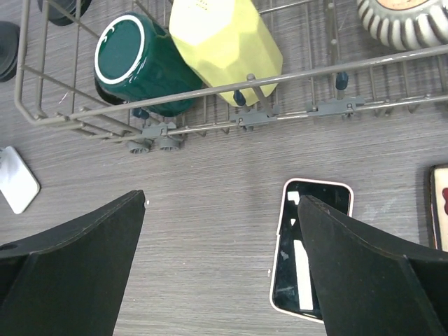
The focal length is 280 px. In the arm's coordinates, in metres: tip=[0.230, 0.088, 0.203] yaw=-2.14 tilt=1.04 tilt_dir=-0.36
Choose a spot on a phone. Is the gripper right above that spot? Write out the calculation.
Phone: at (292, 297)
Going straight down, the gripper lands at: (276, 203)
Offset right in the picture ≈ 0.017 m
Offset up in the picture ≈ -0.103 m
Picture right, in the arm's axes = (cos(yaw), sin(yaw)) = (cos(-2.14), sin(-2.14)) = (-0.539, -0.842)
Picture up, in the arm's axes = (-sin(yaw), cos(yaw)) = (0.842, -0.539)
Move = offset right * picture right + offset up * picture up = 0.017 * (-0.539, -0.842) + (-0.103) * (0.842, -0.539) = (-0.096, 0.041) m
Goal = tip + move = (0.230, 0.088) + (-0.096, 0.041) = (0.134, 0.129) m
Length of the move = sqrt((-0.096)^2 + 0.041^2) = 0.104 m
Lined up (within 0.02 m)? 0.104 >= 0.02, so no
